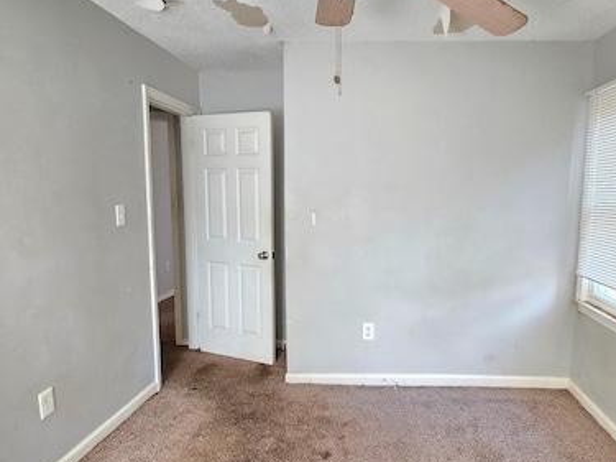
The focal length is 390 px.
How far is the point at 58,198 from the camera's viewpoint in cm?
205

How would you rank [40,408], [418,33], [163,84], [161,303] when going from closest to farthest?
[40,408], [418,33], [163,84], [161,303]

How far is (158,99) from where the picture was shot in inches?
114

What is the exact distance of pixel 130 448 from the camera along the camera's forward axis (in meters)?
2.20

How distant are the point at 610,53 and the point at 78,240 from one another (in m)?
3.12

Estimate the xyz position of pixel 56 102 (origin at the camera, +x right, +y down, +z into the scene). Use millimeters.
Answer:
(-1124, -586, 2056)

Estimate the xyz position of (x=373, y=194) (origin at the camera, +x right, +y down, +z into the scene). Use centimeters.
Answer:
(48, -24, 262)

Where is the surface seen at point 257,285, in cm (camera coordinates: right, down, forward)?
(-35, 43, 316)

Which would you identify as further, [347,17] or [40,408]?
[40,408]

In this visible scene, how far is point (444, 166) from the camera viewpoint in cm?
252

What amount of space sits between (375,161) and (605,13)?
1.50m

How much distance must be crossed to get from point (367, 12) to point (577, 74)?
4.69 ft

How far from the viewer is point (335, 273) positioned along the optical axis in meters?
2.72

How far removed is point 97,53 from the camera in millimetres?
2320

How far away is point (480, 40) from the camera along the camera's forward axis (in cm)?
239

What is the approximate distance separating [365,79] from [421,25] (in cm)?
48

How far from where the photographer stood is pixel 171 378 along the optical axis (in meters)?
2.97

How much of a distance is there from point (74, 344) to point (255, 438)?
40.9 inches

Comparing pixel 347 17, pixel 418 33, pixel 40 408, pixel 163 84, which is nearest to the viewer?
pixel 347 17

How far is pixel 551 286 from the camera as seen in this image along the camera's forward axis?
7.97ft

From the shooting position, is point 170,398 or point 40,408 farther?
point 170,398

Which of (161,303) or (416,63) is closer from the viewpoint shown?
(416,63)

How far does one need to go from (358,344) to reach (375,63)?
191 centimetres
